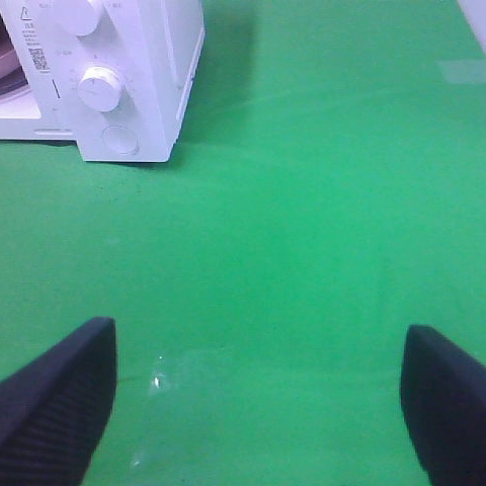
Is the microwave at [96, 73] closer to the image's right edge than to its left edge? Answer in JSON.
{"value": "no"}
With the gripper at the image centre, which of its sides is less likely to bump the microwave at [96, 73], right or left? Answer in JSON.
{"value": "right"}
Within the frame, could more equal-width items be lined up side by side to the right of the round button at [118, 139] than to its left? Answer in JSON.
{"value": "yes"}
